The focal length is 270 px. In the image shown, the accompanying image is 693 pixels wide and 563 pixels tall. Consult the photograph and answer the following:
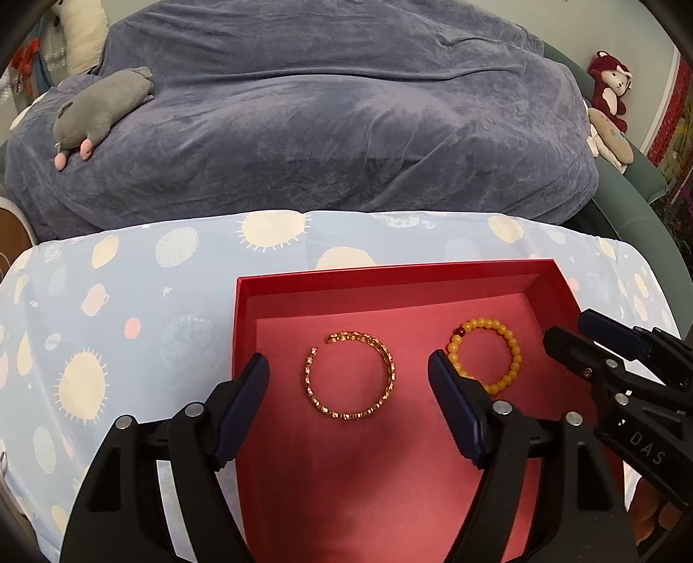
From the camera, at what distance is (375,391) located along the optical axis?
16.0 centimetres

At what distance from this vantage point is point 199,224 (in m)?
0.231

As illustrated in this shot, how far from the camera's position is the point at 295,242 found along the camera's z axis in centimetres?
22.6

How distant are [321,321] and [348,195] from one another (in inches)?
21.76

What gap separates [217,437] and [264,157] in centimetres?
60.2

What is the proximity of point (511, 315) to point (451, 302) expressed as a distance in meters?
0.059

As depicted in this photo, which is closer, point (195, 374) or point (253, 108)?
point (195, 374)

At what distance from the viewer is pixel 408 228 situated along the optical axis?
0.246 m

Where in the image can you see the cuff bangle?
(350, 376)

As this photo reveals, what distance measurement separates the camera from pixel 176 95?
2.060 feet

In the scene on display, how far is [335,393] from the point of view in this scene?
6.19 inches

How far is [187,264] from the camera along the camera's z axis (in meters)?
0.203

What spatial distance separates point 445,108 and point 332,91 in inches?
13.36

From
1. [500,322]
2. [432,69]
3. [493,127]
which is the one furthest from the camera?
[432,69]

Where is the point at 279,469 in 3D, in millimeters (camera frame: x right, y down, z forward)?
(-39, 109, 126)

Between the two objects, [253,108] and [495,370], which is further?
[253,108]

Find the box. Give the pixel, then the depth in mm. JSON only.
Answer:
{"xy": [389, 278], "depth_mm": 166}

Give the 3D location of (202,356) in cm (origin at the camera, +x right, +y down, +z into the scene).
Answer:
(-9.8, 5.1, 16.2)

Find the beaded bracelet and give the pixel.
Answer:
(487, 353)

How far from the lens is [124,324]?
0.164m
